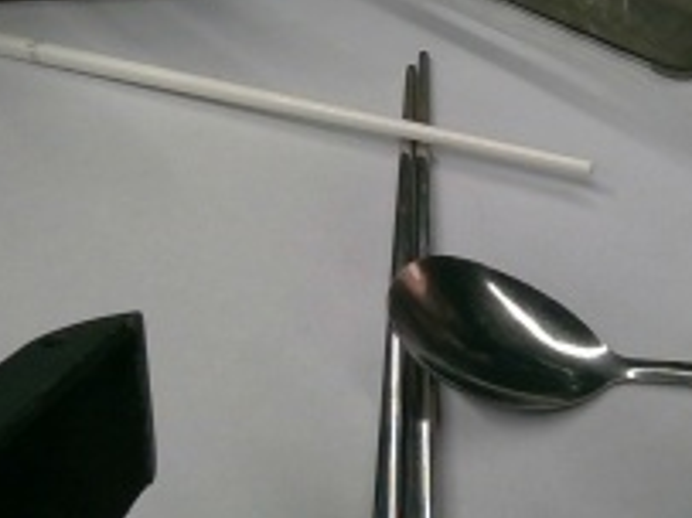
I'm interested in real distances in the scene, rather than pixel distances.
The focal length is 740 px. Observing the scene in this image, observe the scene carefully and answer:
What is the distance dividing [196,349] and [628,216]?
0.375 feet

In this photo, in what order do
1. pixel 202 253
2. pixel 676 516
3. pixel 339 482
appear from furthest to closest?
pixel 202 253 → pixel 339 482 → pixel 676 516

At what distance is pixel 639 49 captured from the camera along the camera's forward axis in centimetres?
22.5

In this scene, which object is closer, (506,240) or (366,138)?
(506,240)

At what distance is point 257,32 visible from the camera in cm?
28.6

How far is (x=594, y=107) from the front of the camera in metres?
0.218

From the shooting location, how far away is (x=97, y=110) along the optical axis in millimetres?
269

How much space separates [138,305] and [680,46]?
172mm

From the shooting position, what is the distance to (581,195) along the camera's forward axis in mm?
194

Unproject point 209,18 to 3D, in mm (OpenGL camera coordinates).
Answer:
(-52, 94, -301)

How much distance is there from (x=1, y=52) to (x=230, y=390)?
0.206 metres

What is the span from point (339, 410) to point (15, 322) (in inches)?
3.76

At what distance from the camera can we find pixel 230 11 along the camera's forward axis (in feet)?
0.987

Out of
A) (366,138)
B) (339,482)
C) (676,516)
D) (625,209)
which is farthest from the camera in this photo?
(366,138)

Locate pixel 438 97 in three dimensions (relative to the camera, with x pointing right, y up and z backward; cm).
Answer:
(3.0, 5.2, -23.7)

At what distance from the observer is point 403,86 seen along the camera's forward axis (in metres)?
0.244

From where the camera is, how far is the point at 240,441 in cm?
16.4

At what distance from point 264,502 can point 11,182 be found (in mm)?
150

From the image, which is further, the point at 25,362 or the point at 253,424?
the point at 253,424

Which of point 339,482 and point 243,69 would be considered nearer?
point 339,482

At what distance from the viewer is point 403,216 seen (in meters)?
0.199

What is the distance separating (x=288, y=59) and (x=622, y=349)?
0.164m

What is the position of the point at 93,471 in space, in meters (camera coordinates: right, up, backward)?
(-0.025, -0.021, -0.076)
